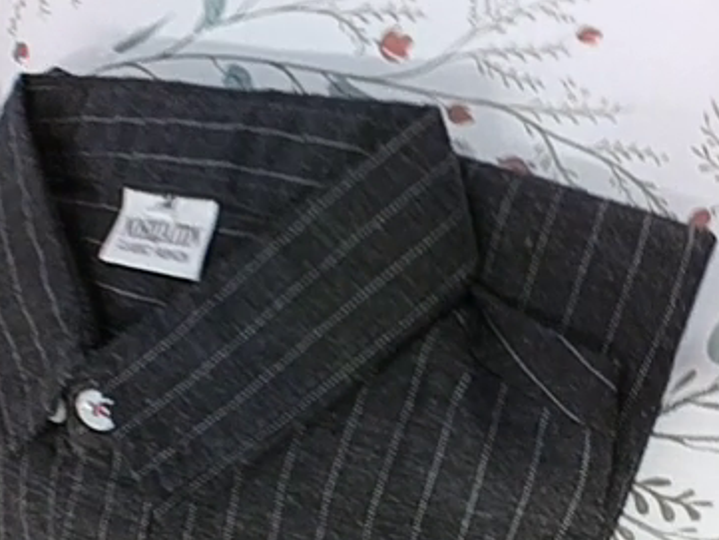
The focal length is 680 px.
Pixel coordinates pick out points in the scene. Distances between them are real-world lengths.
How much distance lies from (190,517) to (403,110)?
0.384ft

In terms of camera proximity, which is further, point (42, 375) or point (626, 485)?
point (42, 375)

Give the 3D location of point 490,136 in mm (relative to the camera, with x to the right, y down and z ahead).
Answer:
(37, -37, 186)

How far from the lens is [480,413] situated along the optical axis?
0.15 meters

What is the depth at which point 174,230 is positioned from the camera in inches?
7.12

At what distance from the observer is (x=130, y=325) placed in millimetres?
178

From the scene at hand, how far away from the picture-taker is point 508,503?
0.484ft

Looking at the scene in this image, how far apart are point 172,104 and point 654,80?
5.42 inches

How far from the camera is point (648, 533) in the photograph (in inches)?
6.34

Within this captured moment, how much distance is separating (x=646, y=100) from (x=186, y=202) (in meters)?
0.13

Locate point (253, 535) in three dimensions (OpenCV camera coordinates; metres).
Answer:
(-0.027, 0.066, 0.160)

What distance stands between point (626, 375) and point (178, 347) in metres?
0.11

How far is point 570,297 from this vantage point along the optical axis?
156mm

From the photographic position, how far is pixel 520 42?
185 mm

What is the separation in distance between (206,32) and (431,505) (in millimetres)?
172

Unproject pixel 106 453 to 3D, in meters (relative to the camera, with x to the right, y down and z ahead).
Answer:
(-0.069, 0.050, 0.171)

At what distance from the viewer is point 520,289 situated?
15.9cm

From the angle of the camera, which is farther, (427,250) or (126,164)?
(126,164)

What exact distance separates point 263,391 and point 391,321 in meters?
0.04

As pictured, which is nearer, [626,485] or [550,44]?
[626,485]

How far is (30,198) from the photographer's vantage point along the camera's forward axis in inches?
7.36
